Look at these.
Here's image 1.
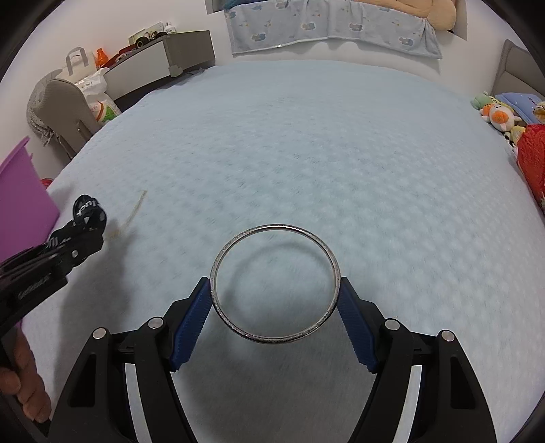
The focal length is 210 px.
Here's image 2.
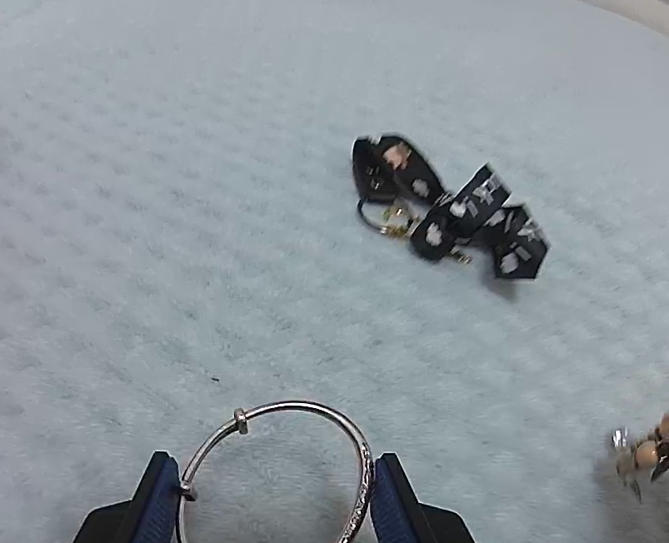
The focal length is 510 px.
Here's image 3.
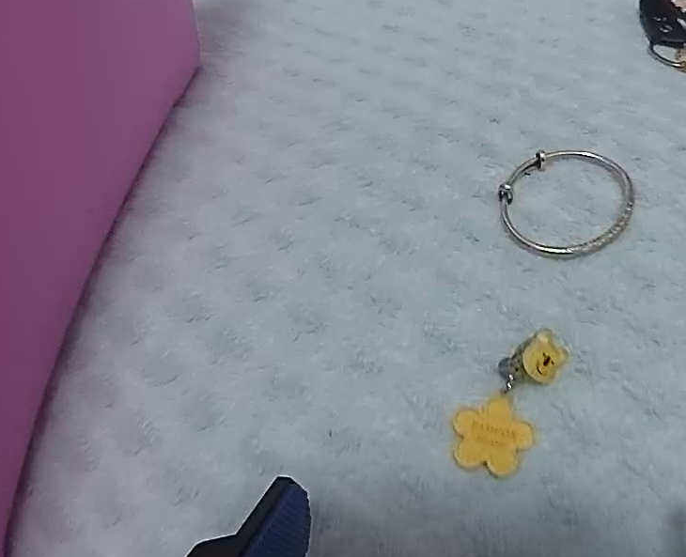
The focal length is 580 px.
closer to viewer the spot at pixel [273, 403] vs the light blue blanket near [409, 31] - The spot at pixel [273, 403].
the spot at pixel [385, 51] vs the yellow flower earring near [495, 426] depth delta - 0.12 m.
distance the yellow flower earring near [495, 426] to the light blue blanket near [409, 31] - 0.21 m.
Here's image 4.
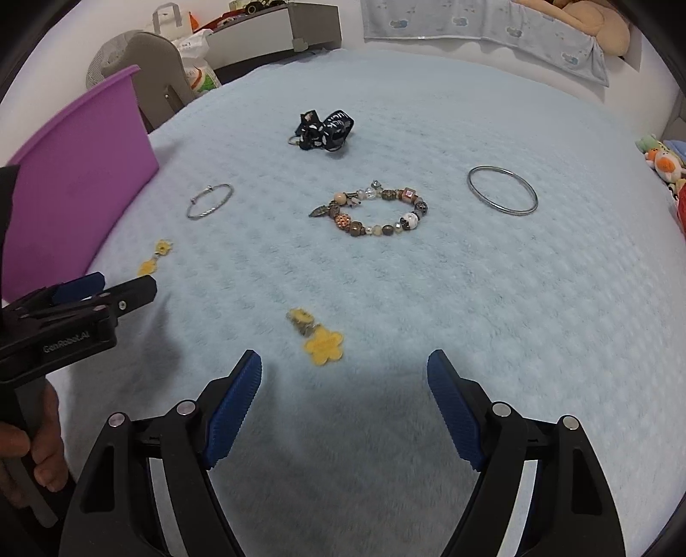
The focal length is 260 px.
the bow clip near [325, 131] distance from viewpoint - 0.22 m.
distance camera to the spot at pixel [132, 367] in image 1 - 0.11 m.
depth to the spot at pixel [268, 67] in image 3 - 0.27 m.
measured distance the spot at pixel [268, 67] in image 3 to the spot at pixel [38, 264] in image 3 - 0.15 m.
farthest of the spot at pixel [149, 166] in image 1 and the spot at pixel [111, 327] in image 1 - The spot at pixel [149, 166] in image 1.
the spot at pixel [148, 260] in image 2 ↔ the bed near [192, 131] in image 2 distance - 0.11 m.
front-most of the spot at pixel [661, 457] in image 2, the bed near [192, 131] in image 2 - The spot at pixel [661, 457] in image 2.
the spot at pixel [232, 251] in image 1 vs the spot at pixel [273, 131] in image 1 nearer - The spot at pixel [232, 251] in image 1.
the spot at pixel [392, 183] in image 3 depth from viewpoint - 0.20 m.
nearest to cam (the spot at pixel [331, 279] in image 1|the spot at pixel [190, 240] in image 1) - The spot at pixel [331, 279] in image 1.
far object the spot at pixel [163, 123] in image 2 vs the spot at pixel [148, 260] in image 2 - The spot at pixel [163, 123] in image 2.
